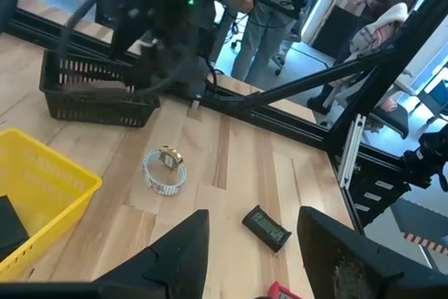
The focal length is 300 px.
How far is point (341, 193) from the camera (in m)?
0.564
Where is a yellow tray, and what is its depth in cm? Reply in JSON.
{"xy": [9, 166], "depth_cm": 31.0}
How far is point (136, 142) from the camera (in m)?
0.444
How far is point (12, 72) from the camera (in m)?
0.450
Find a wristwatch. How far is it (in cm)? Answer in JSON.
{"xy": [166, 155], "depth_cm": 41.1}
